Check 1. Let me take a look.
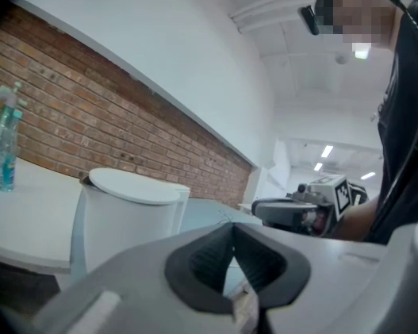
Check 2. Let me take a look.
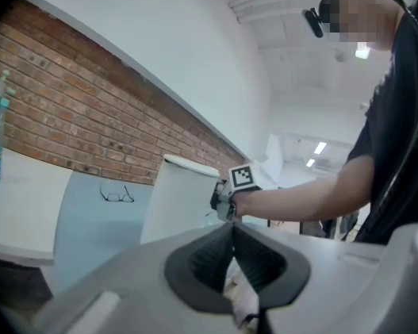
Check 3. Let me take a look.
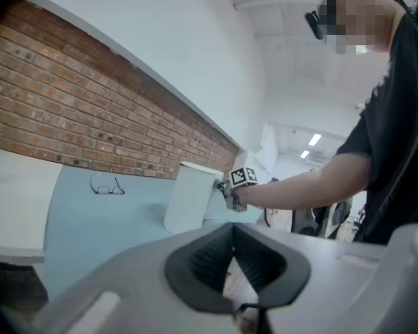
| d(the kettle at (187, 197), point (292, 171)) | 6.117 m. |
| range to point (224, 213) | 0.684 m. |
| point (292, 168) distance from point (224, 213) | 5.825 m. |
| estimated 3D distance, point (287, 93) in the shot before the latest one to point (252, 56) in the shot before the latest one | 1.175 m. |
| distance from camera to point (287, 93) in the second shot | 1.886 m. |
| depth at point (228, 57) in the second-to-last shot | 0.961 m. |
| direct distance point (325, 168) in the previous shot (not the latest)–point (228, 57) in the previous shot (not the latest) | 6.166 m. |
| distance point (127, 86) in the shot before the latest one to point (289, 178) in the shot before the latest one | 6.397 m. |
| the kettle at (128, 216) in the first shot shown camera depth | 0.119 m. |
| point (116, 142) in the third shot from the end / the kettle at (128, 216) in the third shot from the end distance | 0.742 m. |
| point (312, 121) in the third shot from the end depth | 1.549 m. |
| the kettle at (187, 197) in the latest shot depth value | 0.389 m. |
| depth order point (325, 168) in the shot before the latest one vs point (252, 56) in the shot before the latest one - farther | Point (325, 168) in the shot before the latest one. |
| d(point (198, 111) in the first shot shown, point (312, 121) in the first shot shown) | 2.016 m. |
